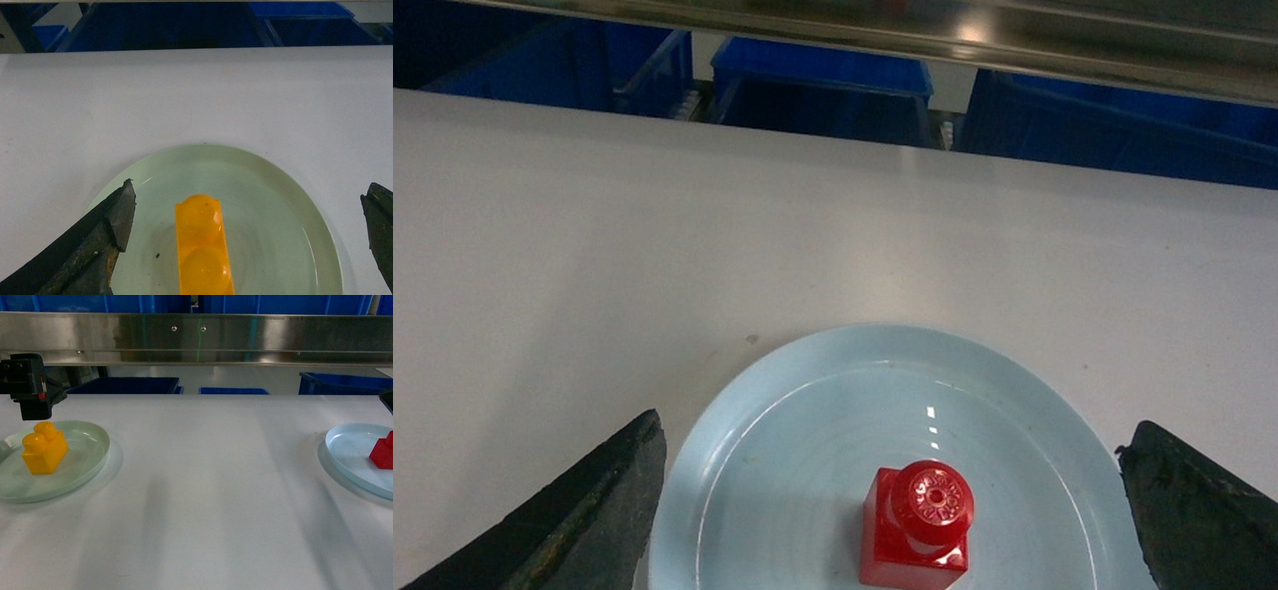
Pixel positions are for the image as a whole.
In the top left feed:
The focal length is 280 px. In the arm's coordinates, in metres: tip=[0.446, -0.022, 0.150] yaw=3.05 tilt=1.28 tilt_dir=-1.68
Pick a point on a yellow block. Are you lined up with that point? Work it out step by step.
Yellow block: pixel (203, 246)
Spot straight below the gripper: (235, 267)
Error right in the image ≈ -0.018 m
Error up in the image ≈ 0.009 m
Image right, in the arm's axes = (cos(yaw), sin(yaw)) = (cos(3.05), sin(3.05)) = (-0.996, 0.091)
Image up, in the arm's axes = (-sin(yaw), cos(yaw)) = (-0.091, -0.996)
Move = error right * image right + error up * image up = -0.018 * (-0.996, 0.091) + 0.009 * (-0.091, -0.996) = (0.017, -0.011) m
Goal = tip + move = (0.446, -0.022) + (0.017, -0.011) = (0.463, -0.033) m
Length of the move = sqrt(0.017^2 + (-0.011)^2) = 0.02025 m
Lined up (within 0.02 m)? 0.02025 >= 0.02, so no
